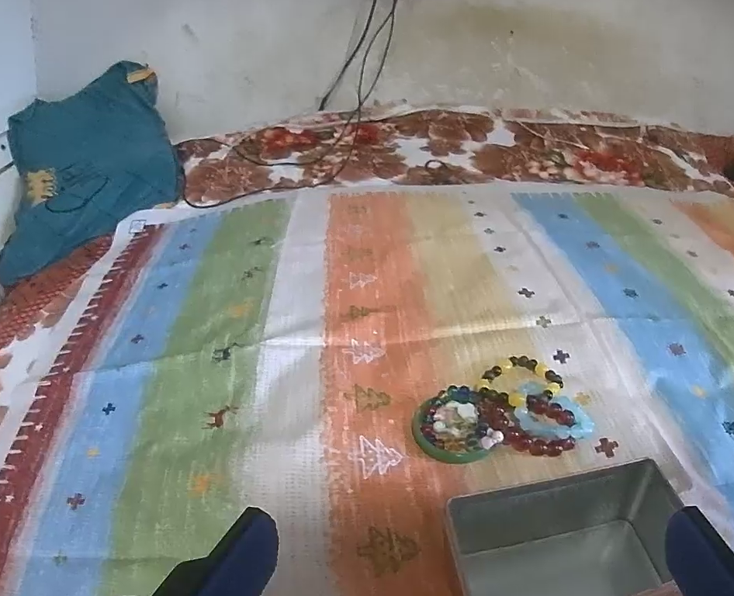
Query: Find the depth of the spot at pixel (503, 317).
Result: Estimated at 0.497 meters.
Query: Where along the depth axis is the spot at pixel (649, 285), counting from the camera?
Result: About 0.547 meters.
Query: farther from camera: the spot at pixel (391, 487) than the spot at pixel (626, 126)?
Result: No.
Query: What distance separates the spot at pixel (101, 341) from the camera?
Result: Maybe 0.534 meters.
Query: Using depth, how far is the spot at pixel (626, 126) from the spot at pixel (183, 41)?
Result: approx 1.100 meters
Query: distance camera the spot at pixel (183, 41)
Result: Depth: 0.981 meters.
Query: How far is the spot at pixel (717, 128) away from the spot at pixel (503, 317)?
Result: That's roughly 1.084 meters.
